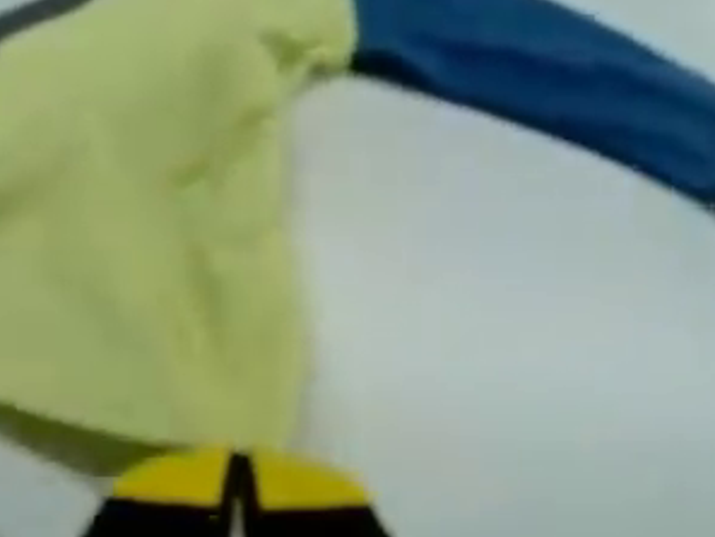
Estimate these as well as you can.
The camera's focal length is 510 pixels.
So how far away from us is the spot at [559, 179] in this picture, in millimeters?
I'd say 210 millimeters.
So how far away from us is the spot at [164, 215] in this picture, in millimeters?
I'd say 193 millimeters.
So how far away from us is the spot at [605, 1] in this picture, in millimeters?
I'd say 286 millimeters.
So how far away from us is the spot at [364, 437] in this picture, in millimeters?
I'd say 161 millimeters.
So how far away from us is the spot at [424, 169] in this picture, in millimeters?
I'd say 219 millimeters.
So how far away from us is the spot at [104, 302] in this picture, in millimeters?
I'd say 170 millimeters.
